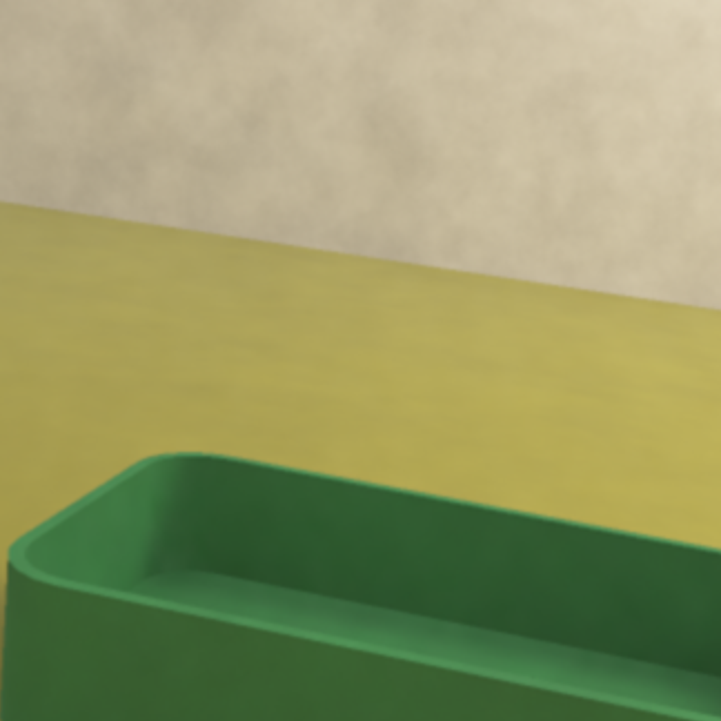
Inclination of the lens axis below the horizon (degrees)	13°
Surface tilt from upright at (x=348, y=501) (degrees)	0°
